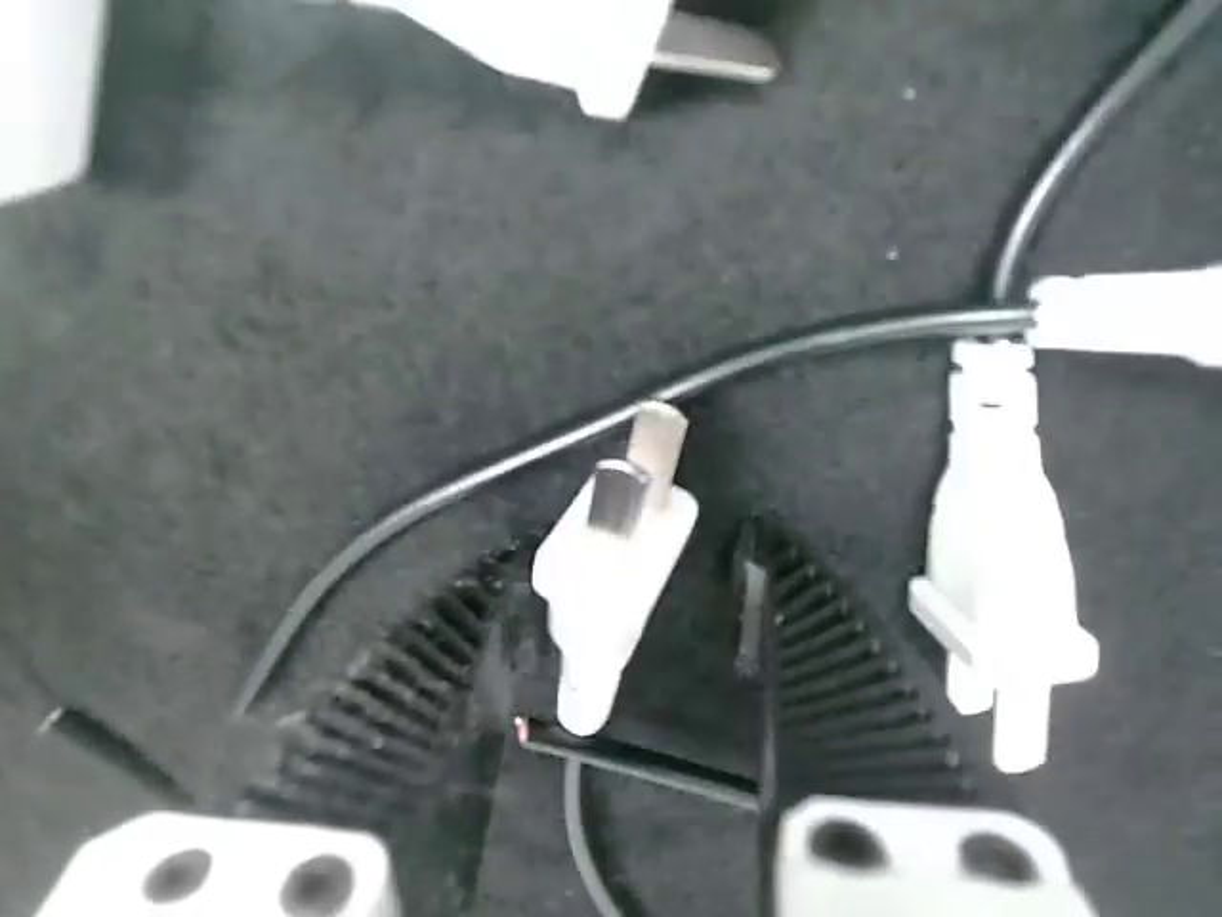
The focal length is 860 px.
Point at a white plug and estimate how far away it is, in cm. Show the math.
Location: (995, 597)
Endpoints: (949, 383), (1035, 767)
Span in pixels = √((1035 − 949)² + (767 − 383)²) = 394 px
Real span ≈ 5.1 cm
Distance from the camera = focal length × real span / span in pixels = 860 × 5.1 / 394 = 11.1 cm
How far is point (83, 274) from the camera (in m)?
0.111
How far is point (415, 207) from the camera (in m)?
0.104
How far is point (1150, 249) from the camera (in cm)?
10.1
